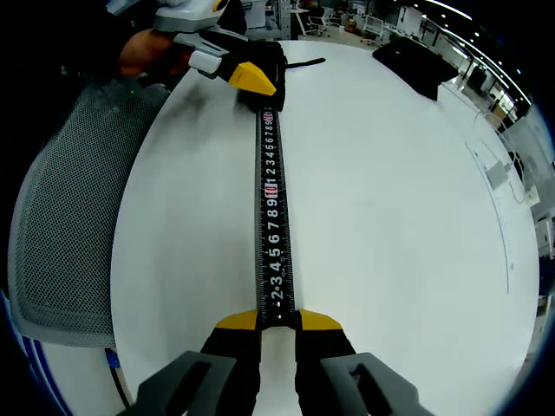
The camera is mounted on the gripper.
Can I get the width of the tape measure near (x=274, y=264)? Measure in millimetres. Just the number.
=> 22
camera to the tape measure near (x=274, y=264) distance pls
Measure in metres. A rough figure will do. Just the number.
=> 0.12
